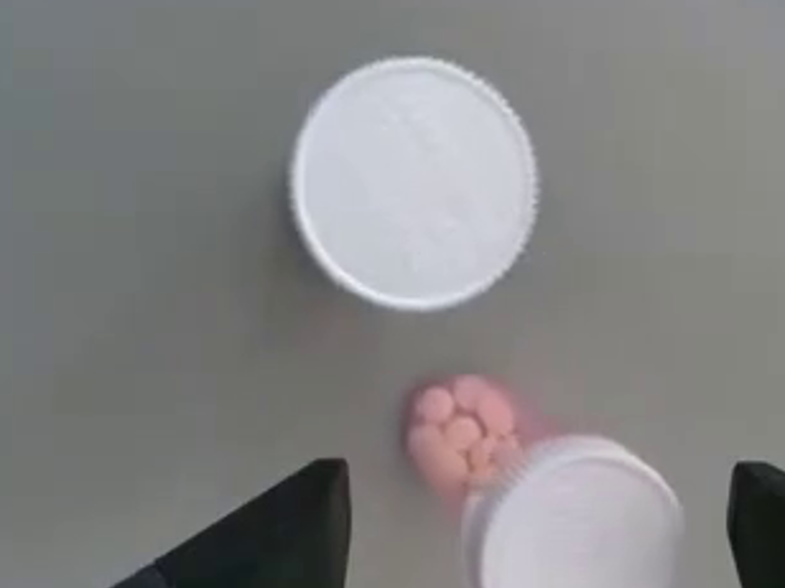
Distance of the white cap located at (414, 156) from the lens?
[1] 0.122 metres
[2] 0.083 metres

2

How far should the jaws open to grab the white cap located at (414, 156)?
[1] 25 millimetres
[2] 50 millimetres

1

